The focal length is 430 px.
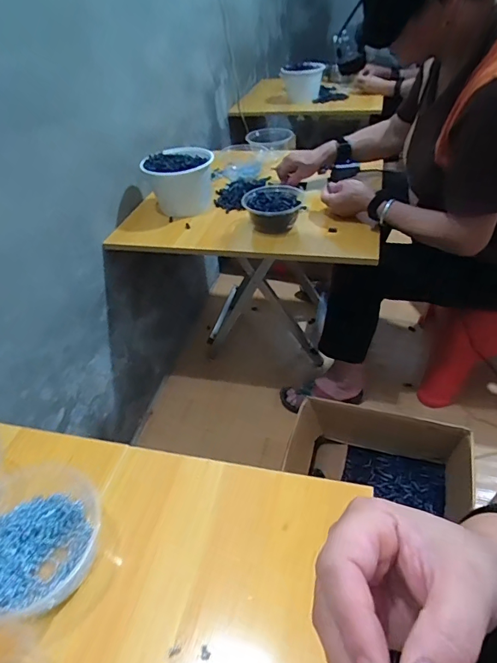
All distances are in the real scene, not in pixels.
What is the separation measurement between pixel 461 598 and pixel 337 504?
11.82 inches

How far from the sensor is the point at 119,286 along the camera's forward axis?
117.3 centimetres

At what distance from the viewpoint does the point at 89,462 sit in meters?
0.548

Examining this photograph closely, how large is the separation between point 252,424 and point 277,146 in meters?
0.764

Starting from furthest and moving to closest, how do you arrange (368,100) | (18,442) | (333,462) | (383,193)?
(368,100) → (333,462) → (383,193) → (18,442)

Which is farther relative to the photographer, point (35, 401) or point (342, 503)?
point (35, 401)

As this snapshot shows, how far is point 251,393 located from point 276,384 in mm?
192

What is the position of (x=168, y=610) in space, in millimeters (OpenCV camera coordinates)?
(-77, 269, 414)

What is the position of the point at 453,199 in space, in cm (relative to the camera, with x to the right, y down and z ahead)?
(58.1, -37.4, 121.9)

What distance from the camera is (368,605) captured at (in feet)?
0.536

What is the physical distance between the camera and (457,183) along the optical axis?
3.644 feet

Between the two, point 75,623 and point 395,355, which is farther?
point 395,355

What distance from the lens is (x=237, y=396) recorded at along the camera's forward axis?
3.933 feet

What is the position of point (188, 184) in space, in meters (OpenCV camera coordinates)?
(-0.134, -0.325, 0.954)

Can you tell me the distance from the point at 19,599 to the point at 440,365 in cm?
122.1

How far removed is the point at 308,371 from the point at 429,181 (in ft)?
2.012

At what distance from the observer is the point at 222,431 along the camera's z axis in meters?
1.162

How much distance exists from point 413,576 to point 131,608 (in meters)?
0.337

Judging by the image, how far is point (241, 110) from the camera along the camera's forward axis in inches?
60.94

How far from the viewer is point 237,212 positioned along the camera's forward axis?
99.5 cm

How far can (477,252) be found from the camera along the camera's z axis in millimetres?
814

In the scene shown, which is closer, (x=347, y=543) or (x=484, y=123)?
(x=347, y=543)

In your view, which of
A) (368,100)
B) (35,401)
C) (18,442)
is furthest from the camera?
(368,100)
